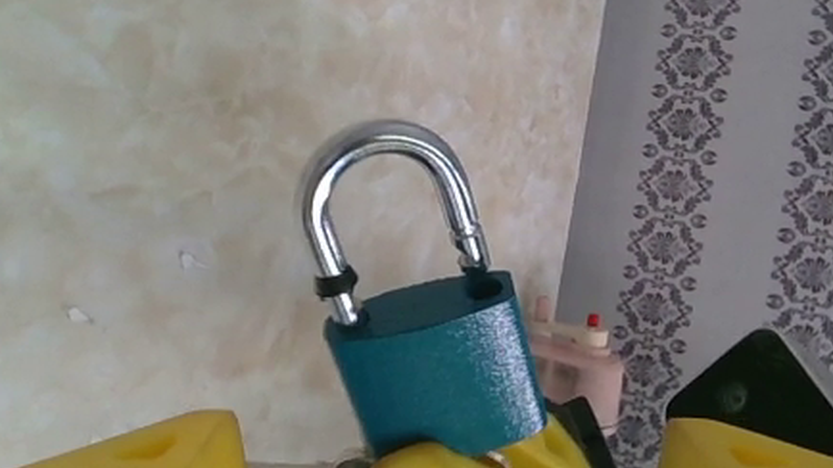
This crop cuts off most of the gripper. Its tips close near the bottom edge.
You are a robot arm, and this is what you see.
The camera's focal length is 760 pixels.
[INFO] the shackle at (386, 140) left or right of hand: Left.
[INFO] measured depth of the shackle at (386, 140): 14.4 cm.
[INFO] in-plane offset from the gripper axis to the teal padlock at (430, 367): 0.4 cm to the left; 2.1 cm down.
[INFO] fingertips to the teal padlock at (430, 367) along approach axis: 4.2 cm.
